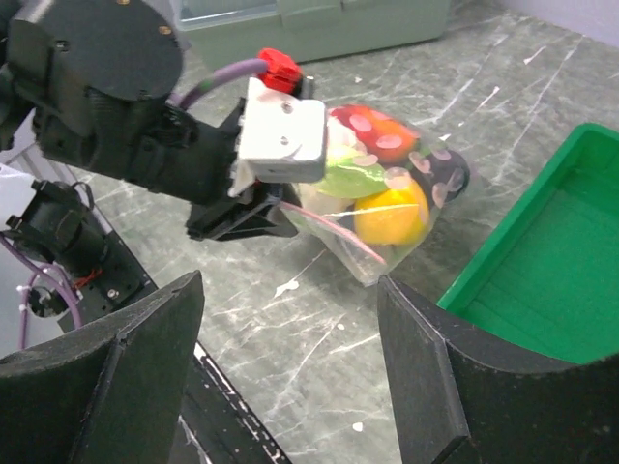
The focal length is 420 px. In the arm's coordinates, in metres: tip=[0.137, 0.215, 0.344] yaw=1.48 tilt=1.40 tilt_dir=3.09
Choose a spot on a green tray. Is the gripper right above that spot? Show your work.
Green tray: at (581, 280)
Where the gripper would land: (370, 408)
Gap right in the picture: about 0.239 m
Gap up in the picture: about 0.124 m
Picture right, in the arm's axes = (cos(yaw), sin(yaw)) = (cos(1.48), sin(1.48)) = (0.091, 0.996)
Picture up, in the arm's axes = (-sin(yaw), cos(yaw)) = (-0.996, 0.091)
Move = gap right * picture right + gap up * picture up = 0.239 * (0.091, 0.996) + 0.124 * (-0.996, 0.091) = (-0.102, 0.249) m
New position = tip + move = (0.137, 0.215) + (-0.102, 0.249) = (0.035, 0.464) m
Length of the move = sqrt((-0.102)^2 + 0.249^2) = 0.269 m
Lined up (within 0.02 m)? 0.269 >= 0.02, so no
